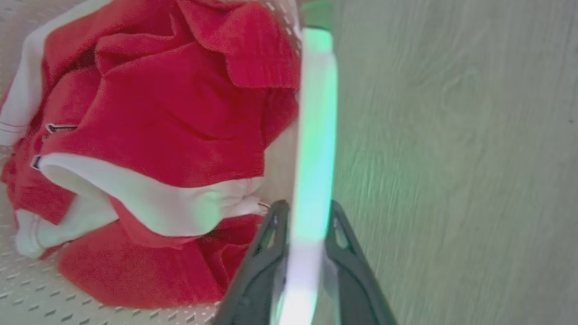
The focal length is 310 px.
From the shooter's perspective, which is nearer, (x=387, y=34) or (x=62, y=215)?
(x=62, y=215)

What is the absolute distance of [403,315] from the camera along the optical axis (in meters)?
0.290

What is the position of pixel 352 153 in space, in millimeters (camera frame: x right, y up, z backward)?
(60, 8, -289)

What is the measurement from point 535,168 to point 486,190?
0.045 metres

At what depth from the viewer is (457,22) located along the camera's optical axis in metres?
0.259

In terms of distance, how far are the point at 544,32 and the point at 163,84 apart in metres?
0.303

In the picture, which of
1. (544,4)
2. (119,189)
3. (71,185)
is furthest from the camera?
(544,4)

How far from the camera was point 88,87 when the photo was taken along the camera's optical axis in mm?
179

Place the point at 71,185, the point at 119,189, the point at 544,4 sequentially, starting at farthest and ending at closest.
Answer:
1. the point at 544,4
2. the point at 71,185
3. the point at 119,189

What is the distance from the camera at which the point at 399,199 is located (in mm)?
282

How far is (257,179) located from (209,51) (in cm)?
8.0

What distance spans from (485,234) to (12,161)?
0.385 metres

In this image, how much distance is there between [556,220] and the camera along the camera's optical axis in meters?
0.254

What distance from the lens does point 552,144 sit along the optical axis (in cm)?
25.0

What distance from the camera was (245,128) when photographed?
0.183 m

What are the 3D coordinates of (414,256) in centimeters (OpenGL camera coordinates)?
(11.8, -8.9, -28.3)

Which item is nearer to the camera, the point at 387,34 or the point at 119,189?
the point at 119,189

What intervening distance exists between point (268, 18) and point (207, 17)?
0.035 metres

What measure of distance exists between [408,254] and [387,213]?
0.043 m

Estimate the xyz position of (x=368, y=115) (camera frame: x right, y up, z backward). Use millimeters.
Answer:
(74, 43, -282)

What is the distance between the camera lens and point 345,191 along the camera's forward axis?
293 millimetres

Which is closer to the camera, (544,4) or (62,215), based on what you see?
(62,215)

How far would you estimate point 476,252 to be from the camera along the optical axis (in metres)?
0.271
